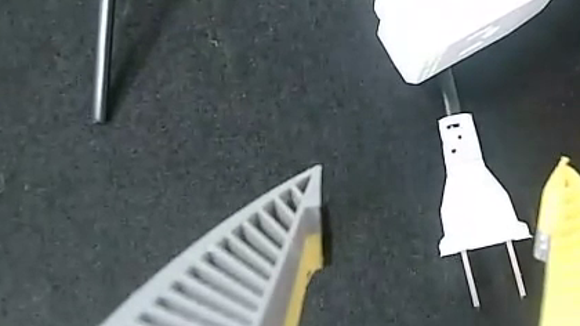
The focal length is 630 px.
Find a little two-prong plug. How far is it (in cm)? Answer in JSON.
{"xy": [481, 210], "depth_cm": 17.5}
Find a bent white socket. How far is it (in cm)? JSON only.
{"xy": [464, 7], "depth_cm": 16.5}
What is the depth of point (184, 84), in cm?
19.4
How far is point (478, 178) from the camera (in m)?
0.18
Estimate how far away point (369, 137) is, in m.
0.19
